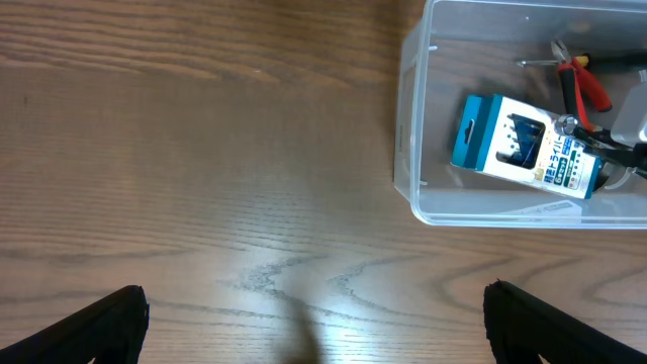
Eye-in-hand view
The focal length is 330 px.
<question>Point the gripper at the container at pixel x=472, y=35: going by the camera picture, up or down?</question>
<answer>Up</answer>
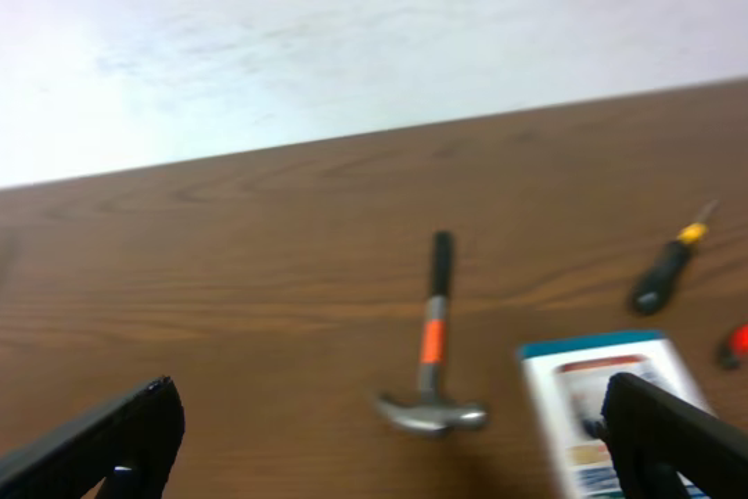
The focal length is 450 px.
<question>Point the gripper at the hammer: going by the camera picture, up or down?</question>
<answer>Down</answer>
